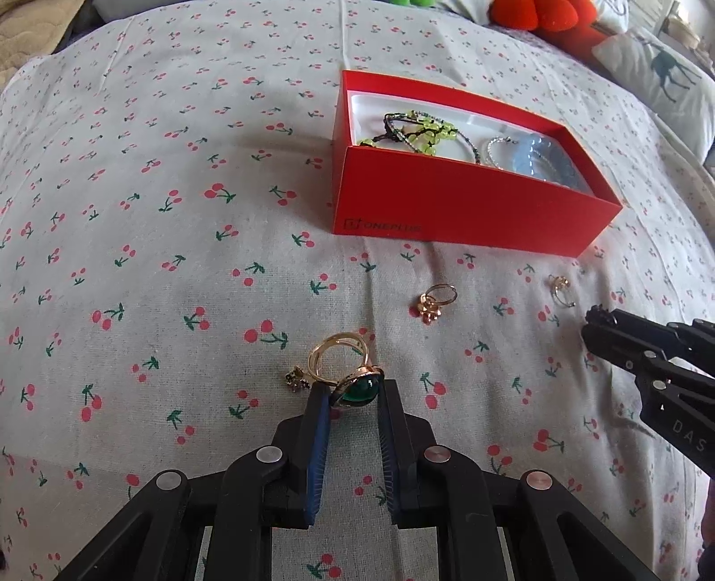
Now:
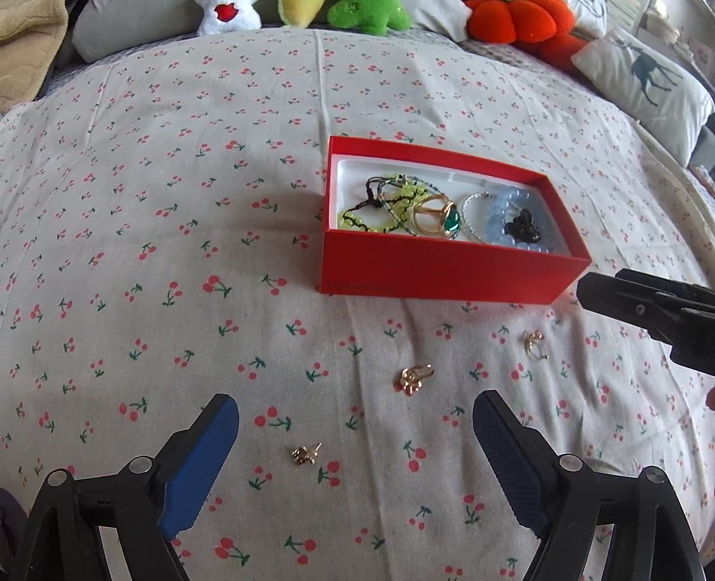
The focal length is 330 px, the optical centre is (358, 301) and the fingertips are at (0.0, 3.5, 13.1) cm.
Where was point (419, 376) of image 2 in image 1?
[439, 302]
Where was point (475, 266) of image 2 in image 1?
[500, 196]
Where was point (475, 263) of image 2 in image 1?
[500, 193]
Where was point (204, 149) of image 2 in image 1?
[221, 83]
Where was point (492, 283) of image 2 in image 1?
[518, 218]
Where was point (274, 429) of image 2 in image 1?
[267, 346]
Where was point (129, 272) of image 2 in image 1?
[129, 184]
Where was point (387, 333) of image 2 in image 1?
[404, 256]
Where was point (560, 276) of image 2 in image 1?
[587, 221]
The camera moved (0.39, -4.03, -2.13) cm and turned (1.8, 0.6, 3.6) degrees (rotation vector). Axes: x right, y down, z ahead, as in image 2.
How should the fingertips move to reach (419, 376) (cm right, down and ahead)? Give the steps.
Match in image 1: (439, 302)
Lens distortion: small
Without the rotation = (439, 302) rotated by (-1.8, -0.6, -3.6) degrees = (436, 307)
Disparity in y = 307 − 376 = -69 px
Pixels from centre = 307 − 301 = 6 px
Depth = (focal length × move down − pixels from centre × move ahead) ÷ disparity = (330 × (-4.03) − 6 × (-2.13)) ÷ (-69) = (-1329.9 − (-12.78)) ÷ (-69) = -1317.12 ÷ (-69) = 19.1 cm
Right of the camera ≈ 3.6 cm
Down from the camera ≈ 4.5 cm
From the fingertips = (right, down, depth) − fingertips = (3.6, 4.5, 19.1) − (0.0, 3.5, 13.1) = (3.6, 1.0, 6.0) cm
Is that point where the fingertips would close? no
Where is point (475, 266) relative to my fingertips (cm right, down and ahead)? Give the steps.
Match in image 1: (500, 196)
Lens distortion: too large to triangulate
Estimated depth ≈ 18.3 cm
Right of the camera ≈ 6.8 cm
Down from the camera ≈ -2.0 cm
From the fingertips = (right, down, depth) − fingertips = (6.8, -2.0, 18.3) − (0.0, 3.5, 13.1) = (6.8, -5.5, 5.2) cm
Is that point where the fingertips would close? no
